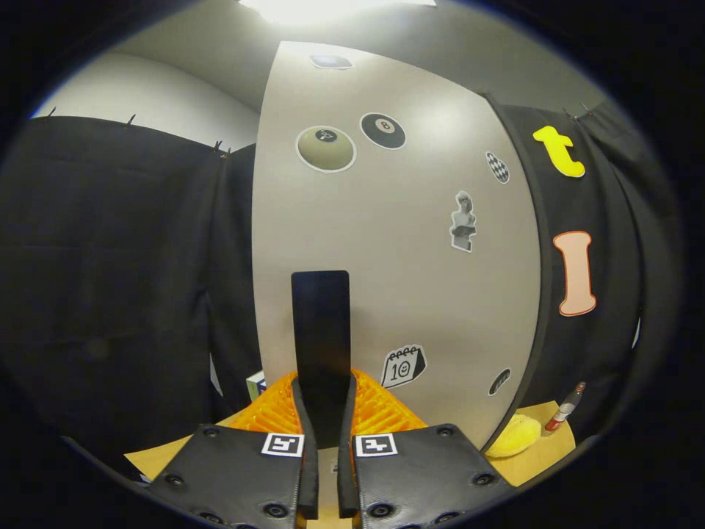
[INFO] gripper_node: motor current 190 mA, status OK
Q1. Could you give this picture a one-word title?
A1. Gripper

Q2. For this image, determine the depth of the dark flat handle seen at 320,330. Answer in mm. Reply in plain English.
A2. The dark flat handle seen at 320,330 sits 119 mm from the camera.

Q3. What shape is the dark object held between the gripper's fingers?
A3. It is a long, flat rectangle with slightly rounded corners.

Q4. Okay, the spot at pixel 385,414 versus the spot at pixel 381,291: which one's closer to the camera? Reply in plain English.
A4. In the depth comparison of the spot at pixel 385,414 and the spot at pixel 381,291, the closer one is the spot at pixel 385,414.

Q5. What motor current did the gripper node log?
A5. The gripper node logged a motor current of 190 mA.

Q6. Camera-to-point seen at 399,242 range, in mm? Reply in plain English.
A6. From the look of it, the point seen at 399,242 is 175 mm from the camera.

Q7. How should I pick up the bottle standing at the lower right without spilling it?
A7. Grip it gently around the middle and keep it upright as you lift.

